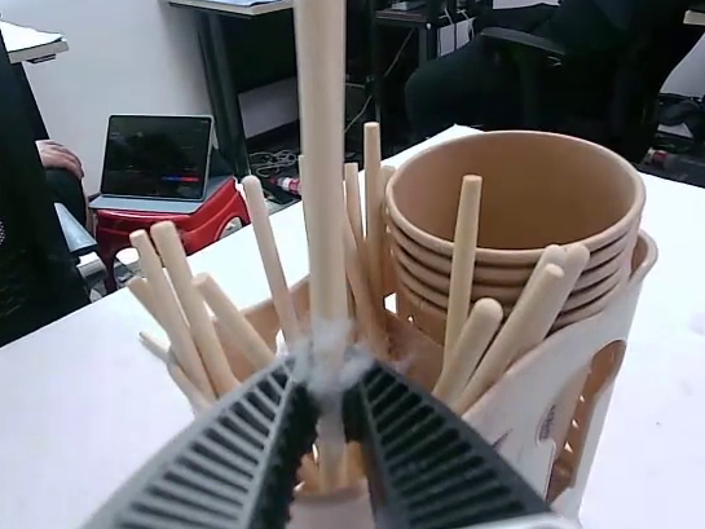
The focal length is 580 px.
Q1. The basket at pixel [584, 409] is it farther from camera than pixel [212, 158]?
A: No
B: Yes
A1. A: No

Q2. Work out whether pixel [289, 73] or pixel [43, 38] is the more distant one.
A: pixel [43, 38]
B: pixel [289, 73]
A2. B: pixel [289, 73]

Q3. From where the camera stands, is pixel [682, 411] or pixel [211, 136] closer?
A: pixel [682, 411]
B: pixel [211, 136]
A3. A: pixel [682, 411]

